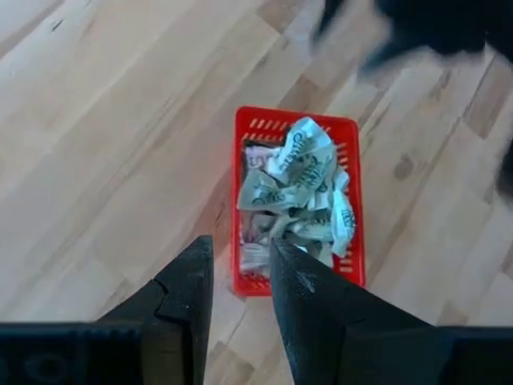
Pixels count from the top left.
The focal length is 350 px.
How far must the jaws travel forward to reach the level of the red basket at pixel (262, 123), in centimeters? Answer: 21.3 centimeters
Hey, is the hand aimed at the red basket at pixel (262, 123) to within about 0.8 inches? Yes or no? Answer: No
